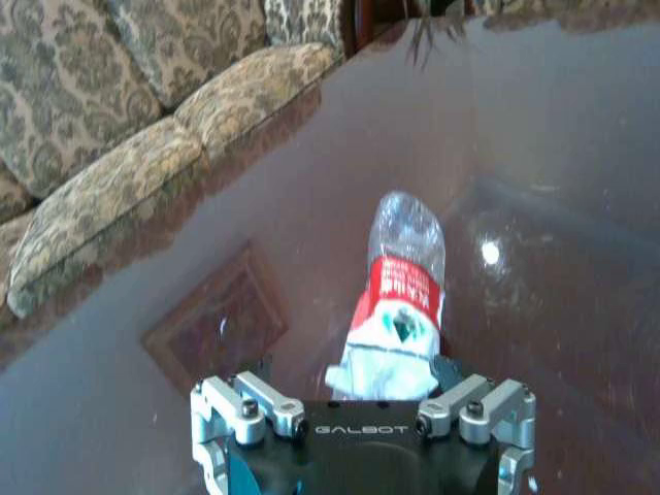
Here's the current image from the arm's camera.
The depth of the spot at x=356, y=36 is 1120 mm.
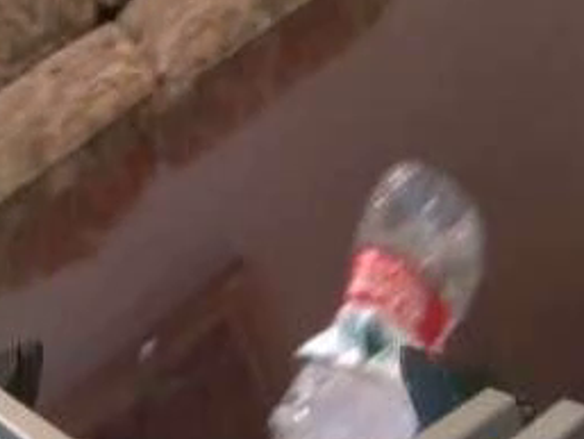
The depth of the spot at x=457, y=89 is 576 mm.
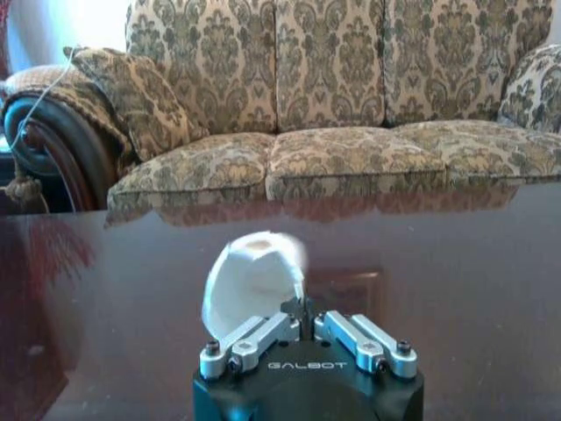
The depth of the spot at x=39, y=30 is 1635 mm.
